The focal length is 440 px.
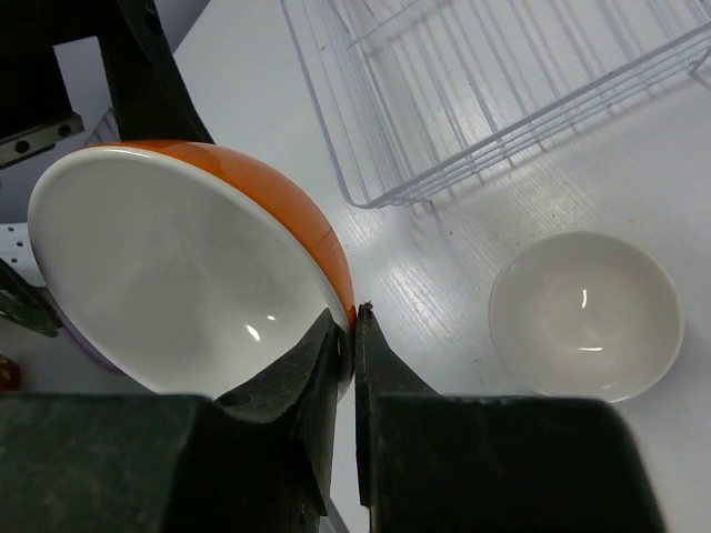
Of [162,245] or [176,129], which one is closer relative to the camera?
[162,245]

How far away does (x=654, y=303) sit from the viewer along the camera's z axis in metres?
0.295

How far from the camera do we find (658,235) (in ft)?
1.140

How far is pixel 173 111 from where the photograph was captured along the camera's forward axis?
191 mm

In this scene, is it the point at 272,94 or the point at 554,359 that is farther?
the point at 272,94

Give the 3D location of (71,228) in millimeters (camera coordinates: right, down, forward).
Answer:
(-99, -12, 147)

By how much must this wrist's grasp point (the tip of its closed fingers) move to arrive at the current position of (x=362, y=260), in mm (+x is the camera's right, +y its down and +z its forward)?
(3, -23, 325)

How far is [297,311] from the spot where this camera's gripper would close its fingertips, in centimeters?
3.8

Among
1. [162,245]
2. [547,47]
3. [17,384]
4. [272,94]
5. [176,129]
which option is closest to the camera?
[162,245]

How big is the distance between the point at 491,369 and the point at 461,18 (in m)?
0.349

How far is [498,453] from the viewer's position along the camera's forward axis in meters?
0.032

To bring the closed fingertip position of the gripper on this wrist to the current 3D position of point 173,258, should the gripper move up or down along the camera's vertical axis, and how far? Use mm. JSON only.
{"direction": "up", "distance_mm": 21}

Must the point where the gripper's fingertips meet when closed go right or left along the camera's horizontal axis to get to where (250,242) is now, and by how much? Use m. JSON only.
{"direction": "left", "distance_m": 0.040}

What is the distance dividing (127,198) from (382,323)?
332 mm

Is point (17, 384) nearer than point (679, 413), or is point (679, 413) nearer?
point (679, 413)

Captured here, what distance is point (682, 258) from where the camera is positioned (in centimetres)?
33.8

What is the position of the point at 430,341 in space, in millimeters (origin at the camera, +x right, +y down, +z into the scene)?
(65, 76, 431)

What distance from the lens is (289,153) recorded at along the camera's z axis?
1.751 ft

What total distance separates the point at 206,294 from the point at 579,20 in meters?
0.402

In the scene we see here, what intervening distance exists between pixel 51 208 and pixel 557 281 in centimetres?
33.9

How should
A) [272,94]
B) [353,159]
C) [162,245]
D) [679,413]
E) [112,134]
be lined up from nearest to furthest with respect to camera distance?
1. [162,245]
2. [679,413]
3. [353,159]
4. [272,94]
5. [112,134]

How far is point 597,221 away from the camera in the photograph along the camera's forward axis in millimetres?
369

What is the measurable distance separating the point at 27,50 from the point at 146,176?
0.285ft

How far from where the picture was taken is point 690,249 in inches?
13.24

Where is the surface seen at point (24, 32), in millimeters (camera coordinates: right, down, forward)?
(-131, -90, 168)

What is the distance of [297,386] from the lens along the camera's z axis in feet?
0.267

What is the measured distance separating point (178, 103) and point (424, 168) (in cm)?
29.6
